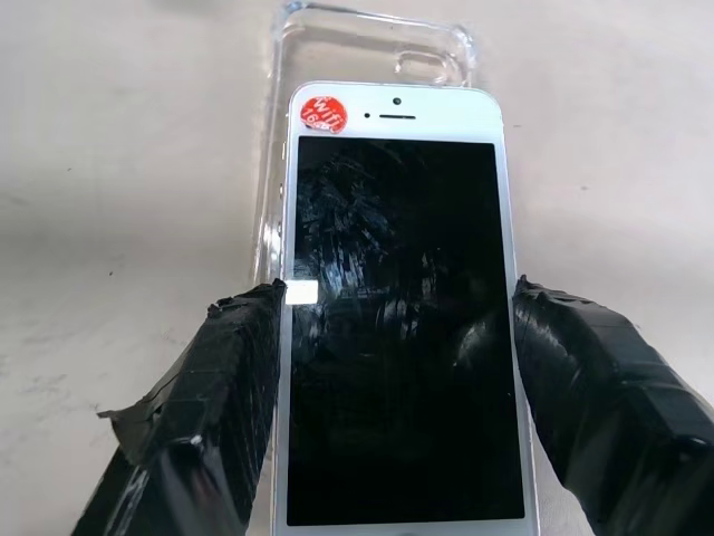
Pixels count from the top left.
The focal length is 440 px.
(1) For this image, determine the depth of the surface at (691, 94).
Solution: 6 inches
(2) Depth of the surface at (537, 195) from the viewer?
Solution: 5 inches
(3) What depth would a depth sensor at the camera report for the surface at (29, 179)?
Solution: 4 inches
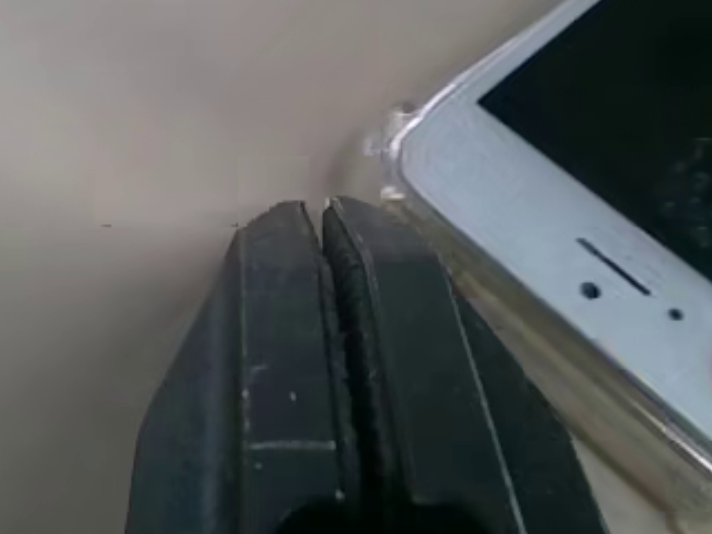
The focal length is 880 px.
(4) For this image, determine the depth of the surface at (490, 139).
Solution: 4 inches
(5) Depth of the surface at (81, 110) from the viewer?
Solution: 4 inches
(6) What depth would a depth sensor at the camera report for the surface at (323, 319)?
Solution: 3 inches
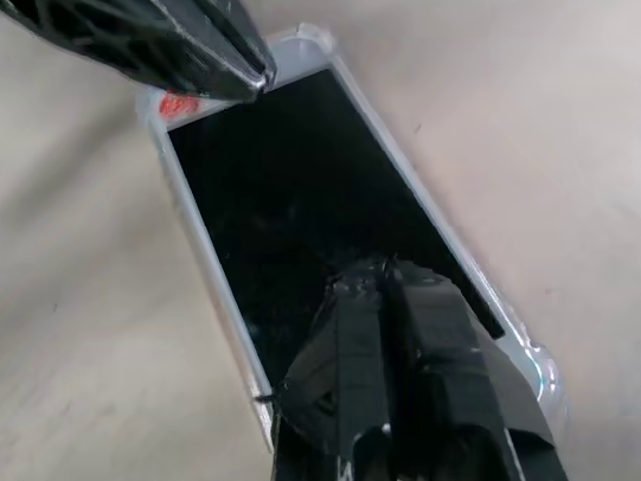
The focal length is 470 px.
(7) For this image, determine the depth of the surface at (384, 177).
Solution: 5 inches
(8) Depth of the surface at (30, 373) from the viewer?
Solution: 5 inches
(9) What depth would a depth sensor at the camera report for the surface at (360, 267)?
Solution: 3 inches
